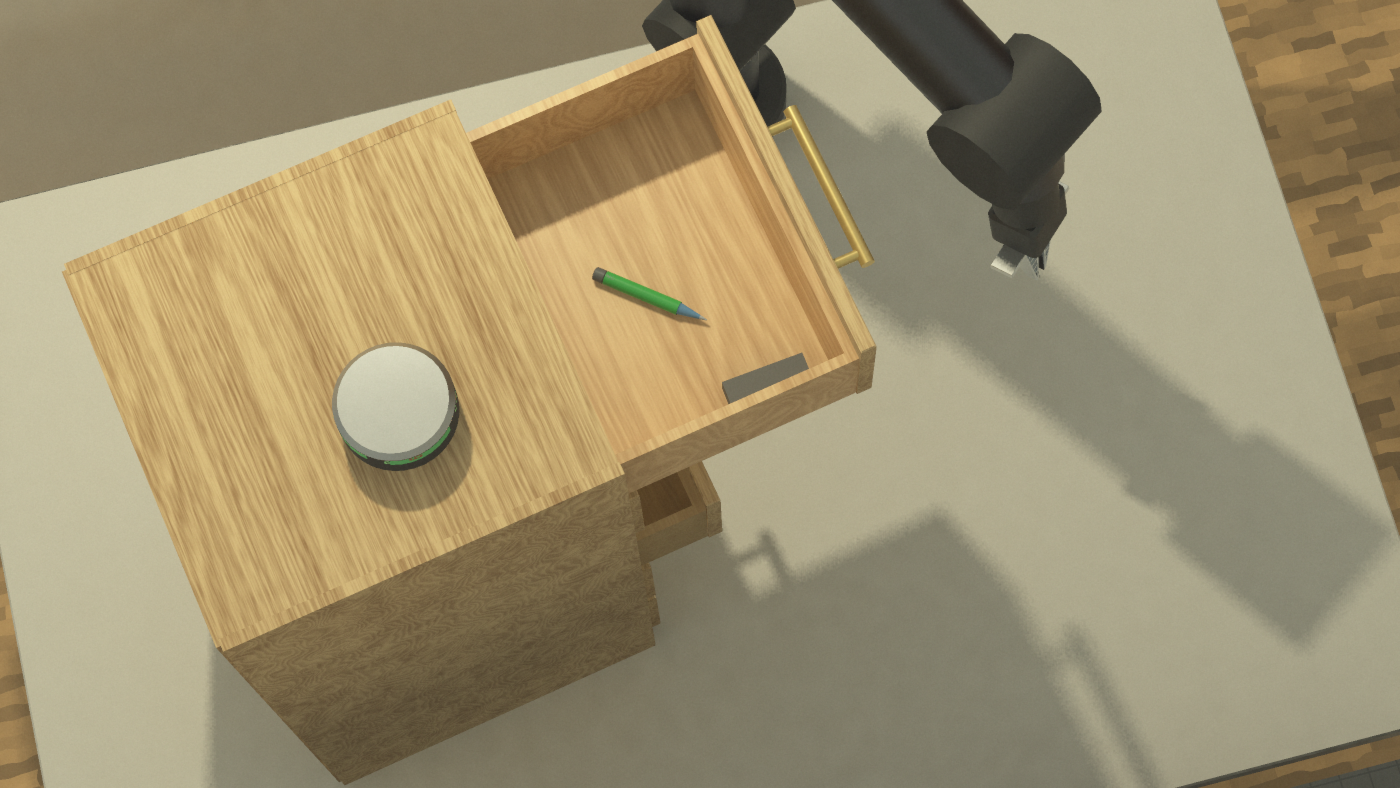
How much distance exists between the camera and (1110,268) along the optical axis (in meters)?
2.583

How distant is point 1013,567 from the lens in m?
2.503

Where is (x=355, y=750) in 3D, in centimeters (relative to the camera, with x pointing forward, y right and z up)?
(235.3, -28.9, -29.9)

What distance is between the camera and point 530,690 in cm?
243.5

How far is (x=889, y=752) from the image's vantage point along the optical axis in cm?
245.7

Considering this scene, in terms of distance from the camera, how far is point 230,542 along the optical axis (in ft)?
6.330

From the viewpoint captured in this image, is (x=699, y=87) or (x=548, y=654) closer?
(x=699, y=87)

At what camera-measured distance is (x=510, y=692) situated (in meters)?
2.408

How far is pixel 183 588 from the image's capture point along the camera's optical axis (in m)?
2.514

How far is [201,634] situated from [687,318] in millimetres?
660

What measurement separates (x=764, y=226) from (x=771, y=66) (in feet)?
1.791

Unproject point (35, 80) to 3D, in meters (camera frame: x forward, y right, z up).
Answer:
(2.759, -0.654, 0.309)

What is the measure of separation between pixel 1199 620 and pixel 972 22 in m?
0.650

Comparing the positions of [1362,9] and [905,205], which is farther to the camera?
[1362,9]

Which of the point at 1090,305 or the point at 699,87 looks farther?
the point at 1090,305

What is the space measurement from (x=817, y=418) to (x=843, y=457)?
0.044m

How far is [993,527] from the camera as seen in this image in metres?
2.514
